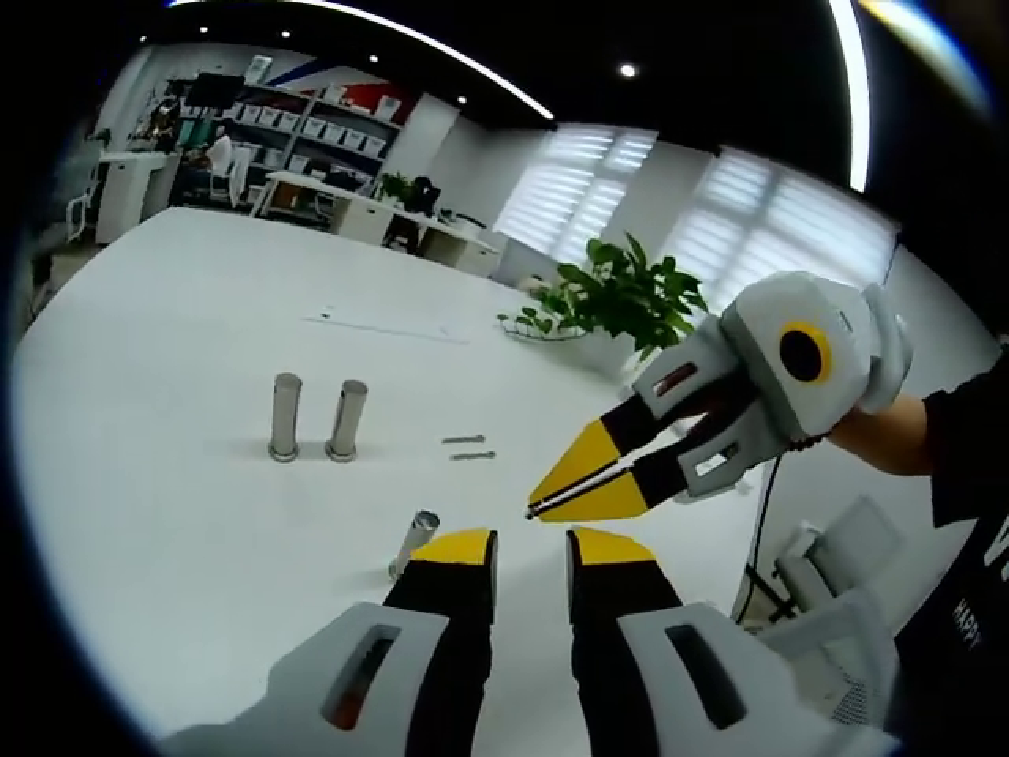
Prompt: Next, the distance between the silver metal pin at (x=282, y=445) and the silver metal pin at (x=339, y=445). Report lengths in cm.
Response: Approximately 4.7 cm

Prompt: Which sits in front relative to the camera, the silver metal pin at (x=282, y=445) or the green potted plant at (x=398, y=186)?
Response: The silver metal pin

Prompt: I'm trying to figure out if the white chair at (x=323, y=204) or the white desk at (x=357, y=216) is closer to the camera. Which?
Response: The white desk

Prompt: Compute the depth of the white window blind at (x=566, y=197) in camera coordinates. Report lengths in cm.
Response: Approximately 337.8 cm

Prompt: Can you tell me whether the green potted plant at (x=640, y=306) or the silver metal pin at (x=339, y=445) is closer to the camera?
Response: The silver metal pin

